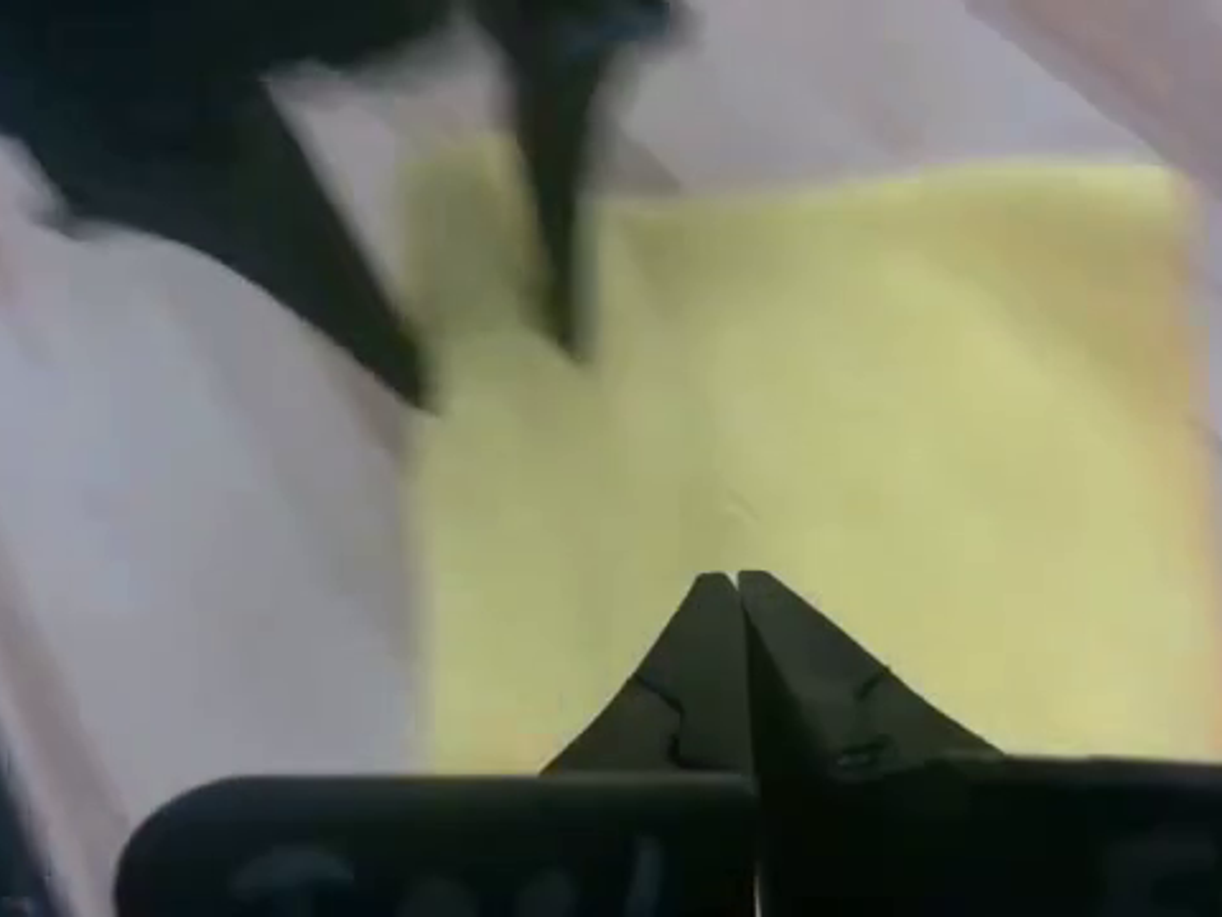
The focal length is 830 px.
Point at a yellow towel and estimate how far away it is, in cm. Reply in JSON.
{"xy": [874, 411], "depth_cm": 19.6}
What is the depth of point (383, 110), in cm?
25.2
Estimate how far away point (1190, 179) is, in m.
0.198
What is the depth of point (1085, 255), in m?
0.197
